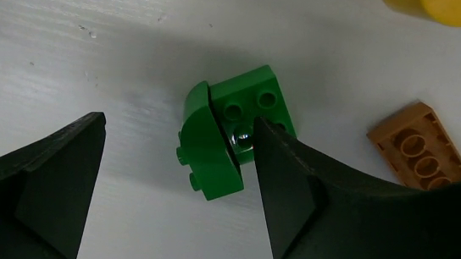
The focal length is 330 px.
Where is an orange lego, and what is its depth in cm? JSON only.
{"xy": [413, 141], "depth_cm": 17.2}
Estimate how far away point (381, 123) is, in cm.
17.6
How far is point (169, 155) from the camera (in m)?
0.186
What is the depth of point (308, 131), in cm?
17.9
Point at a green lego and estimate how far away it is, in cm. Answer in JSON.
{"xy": [220, 112], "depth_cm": 15.2}
